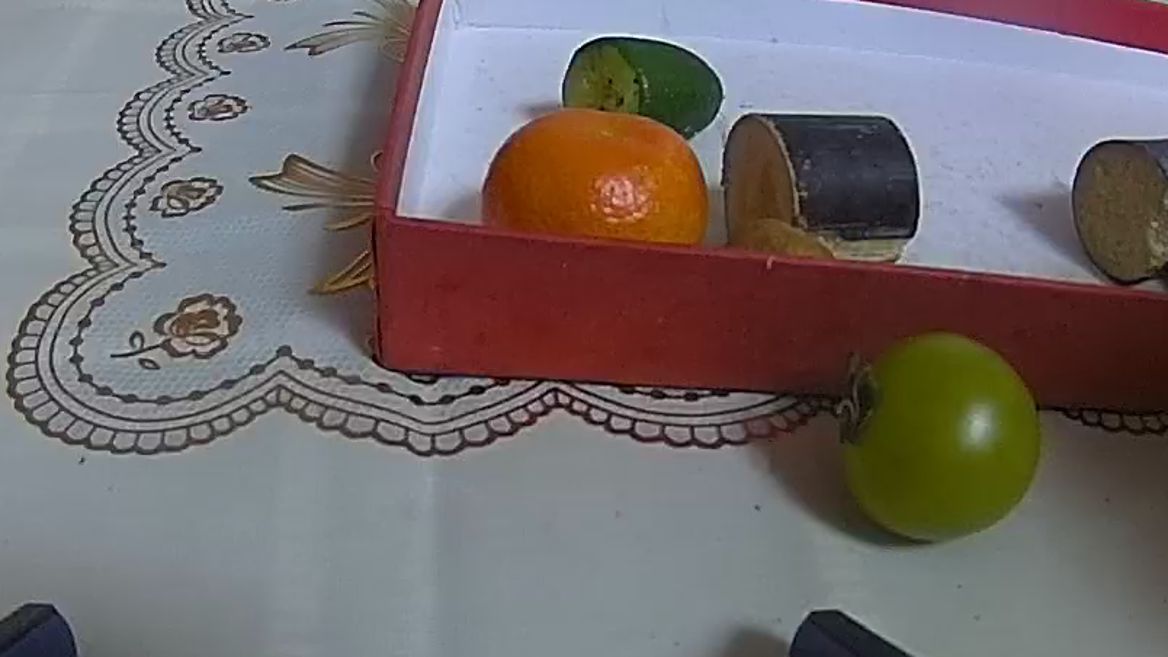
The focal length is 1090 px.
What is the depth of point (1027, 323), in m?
0.181
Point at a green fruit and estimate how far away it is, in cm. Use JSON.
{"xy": [937, 417], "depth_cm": 15.7}
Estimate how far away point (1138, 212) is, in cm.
22.1
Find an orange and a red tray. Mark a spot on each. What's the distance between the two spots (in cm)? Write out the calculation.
Orange: pixel (581, 169), depth ≈ 20.2 cm
Red tray: pixel (468, 300), depth ≈ 19.1 cm
Offset in the image plane ≈ 3.4 cm
Depth offset = 20.2 − 19.1 = 1.1 cm
Total distance = √(offset in the image plane² + depth offset²) = √(3.4² + 1.1²) = 3.6 cm
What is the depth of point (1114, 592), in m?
0.160
